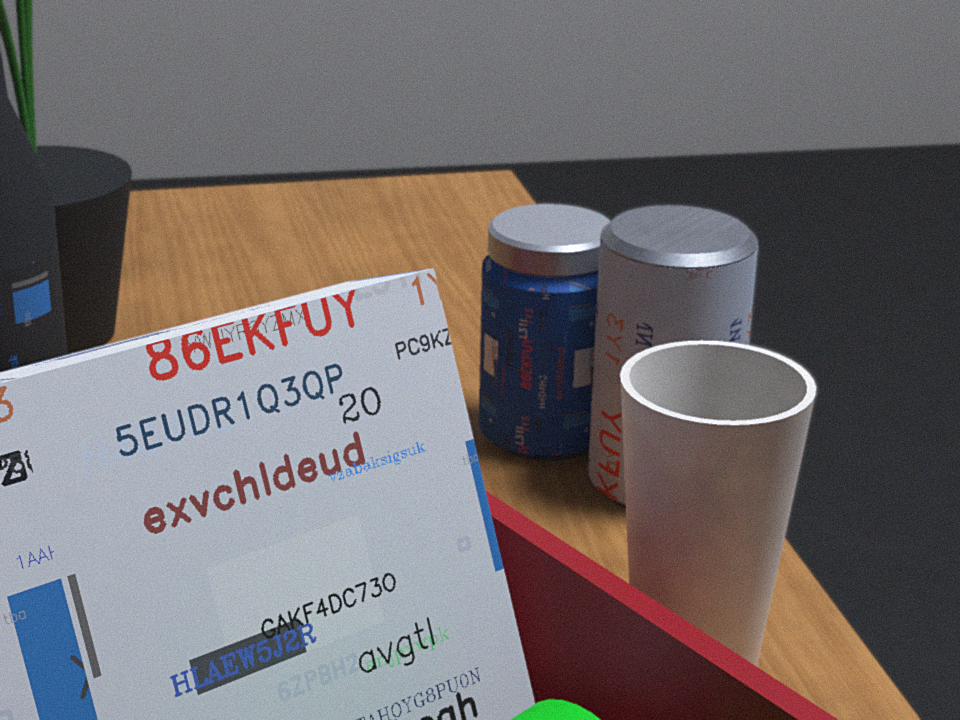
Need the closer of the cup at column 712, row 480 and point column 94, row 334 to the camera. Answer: the cup at column 712, row 480
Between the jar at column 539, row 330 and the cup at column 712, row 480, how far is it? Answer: 18.8cm
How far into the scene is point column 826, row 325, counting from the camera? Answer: 274.1cm
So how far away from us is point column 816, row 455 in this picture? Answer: 234.3cm
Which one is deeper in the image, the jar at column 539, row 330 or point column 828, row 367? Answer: point column 828, row 367
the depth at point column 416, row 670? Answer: 54.4cm
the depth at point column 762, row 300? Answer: 282.8cm
